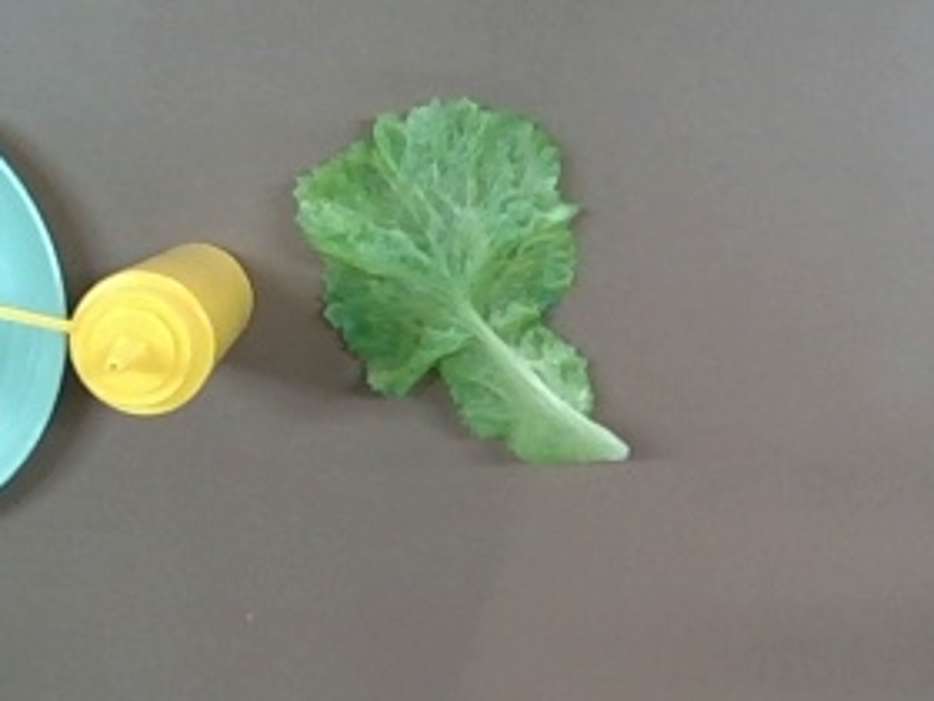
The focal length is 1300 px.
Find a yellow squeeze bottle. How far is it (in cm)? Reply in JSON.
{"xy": [155, 322], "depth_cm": 41.5}
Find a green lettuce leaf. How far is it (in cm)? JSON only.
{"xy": [438, 221], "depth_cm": 53.7}
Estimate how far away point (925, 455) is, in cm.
57.7
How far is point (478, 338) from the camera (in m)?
0.543
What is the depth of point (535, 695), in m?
0.607
